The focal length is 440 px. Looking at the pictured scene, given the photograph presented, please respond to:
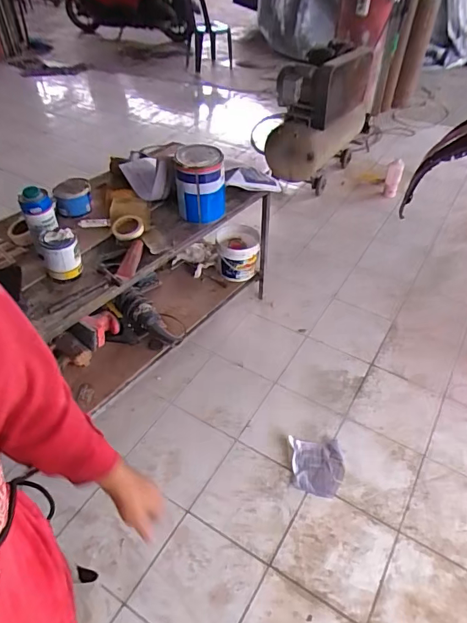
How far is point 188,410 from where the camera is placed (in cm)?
167.9

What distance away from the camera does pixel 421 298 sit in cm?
215.9

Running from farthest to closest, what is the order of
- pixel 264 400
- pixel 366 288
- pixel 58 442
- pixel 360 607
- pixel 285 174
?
pixel 285 174, pixel 366 288, pixel 264 400, pixel 360 607, pixel 58 442

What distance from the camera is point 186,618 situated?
1200 mm

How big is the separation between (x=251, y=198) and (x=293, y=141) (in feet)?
3.108

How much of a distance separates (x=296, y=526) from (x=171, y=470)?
1.476ft

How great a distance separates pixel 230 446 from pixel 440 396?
2.783 ft

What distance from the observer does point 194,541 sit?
4.385ft

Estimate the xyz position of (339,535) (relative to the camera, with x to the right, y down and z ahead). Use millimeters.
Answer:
(329, 696, 1344)

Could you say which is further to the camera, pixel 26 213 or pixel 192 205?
pixel 192 205

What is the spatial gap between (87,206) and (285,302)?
1.007m

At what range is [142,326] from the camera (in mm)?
1708

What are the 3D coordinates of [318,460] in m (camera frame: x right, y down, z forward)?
(0.295, 0.519, 1.514)

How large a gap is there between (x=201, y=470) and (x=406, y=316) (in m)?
1.198

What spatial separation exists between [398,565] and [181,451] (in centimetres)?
76.7

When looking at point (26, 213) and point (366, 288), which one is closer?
point (26, 213)

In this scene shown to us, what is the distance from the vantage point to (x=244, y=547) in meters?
1.324

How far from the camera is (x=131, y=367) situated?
5.229ft

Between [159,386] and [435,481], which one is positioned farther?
[159,386]

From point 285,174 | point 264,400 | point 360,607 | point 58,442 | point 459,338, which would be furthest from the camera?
point 285,174

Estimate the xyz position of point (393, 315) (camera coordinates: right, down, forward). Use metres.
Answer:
(0.750, 0.021, 2.047)

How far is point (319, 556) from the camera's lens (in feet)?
4.284

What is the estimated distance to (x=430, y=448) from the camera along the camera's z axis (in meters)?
1.538
